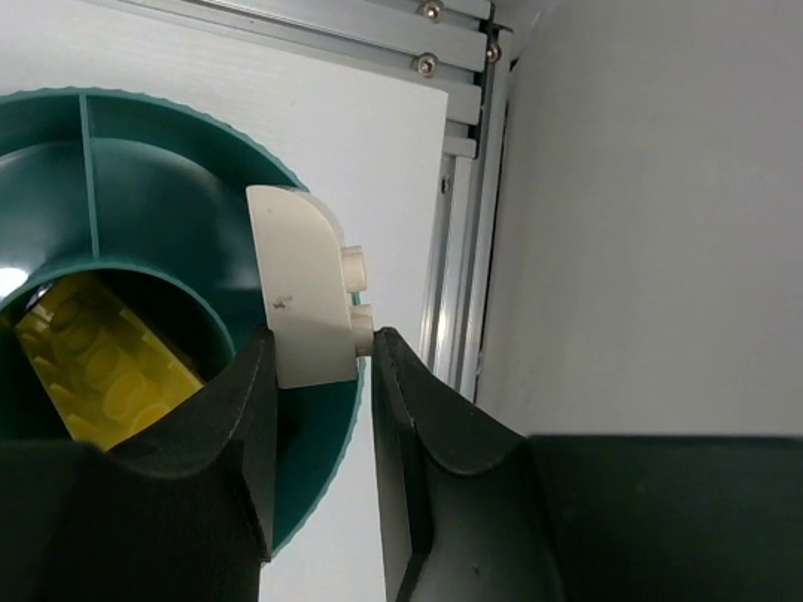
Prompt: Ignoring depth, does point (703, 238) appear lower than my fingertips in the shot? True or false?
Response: false

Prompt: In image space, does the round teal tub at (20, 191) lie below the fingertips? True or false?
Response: false

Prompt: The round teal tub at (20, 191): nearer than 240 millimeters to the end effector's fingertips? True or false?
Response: true

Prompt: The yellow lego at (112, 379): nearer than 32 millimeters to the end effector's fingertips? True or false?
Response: false

